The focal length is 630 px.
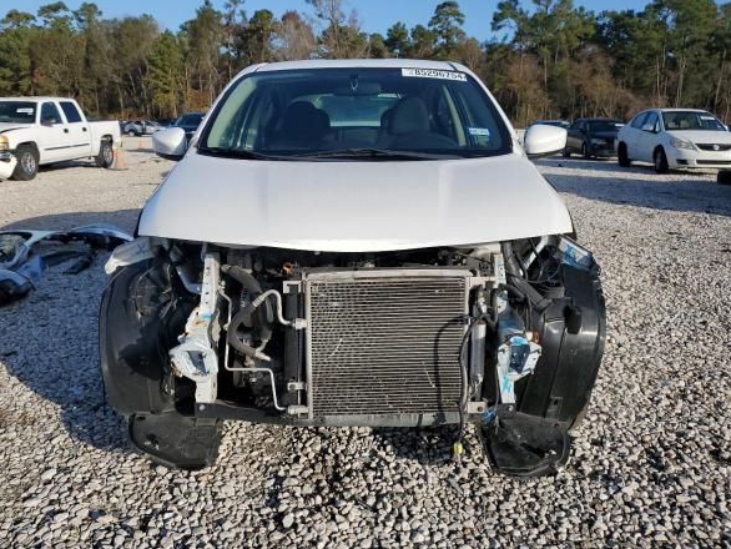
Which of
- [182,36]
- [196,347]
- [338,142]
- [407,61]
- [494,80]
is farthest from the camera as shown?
[182,36]

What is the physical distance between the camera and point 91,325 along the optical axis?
4656 mm

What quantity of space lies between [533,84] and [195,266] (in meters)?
56.8

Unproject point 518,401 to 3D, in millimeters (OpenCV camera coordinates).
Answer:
(652, 540, 2702)

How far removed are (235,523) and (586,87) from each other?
5421 cm

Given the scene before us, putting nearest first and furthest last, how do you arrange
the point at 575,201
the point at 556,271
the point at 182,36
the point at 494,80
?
the point at 556,271
the point at 575,201
the point at 494,80
the point at 182,36

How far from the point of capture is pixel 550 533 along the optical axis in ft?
8.02

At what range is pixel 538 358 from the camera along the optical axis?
101 inches

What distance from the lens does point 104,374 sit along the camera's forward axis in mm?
2635

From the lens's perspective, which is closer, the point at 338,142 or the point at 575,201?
the point at 338,142

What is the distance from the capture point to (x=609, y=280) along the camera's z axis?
5.90 m

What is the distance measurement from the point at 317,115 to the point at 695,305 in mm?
3546

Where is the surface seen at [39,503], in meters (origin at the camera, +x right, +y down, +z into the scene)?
(-1.35, 0.95, 2.60)

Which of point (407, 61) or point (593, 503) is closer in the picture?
point (593, 503)

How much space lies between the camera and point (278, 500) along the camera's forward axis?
8.62 feet

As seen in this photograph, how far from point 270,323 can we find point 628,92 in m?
55.4

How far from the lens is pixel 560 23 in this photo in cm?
6391

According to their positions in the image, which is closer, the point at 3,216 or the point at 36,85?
the point at 3,216

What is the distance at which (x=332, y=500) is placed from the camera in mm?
2633

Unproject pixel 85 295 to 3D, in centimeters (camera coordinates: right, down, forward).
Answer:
(-240, 18, 536)

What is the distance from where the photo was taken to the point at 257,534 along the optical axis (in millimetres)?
2425

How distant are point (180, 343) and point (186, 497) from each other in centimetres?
68

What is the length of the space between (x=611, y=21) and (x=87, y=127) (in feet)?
205
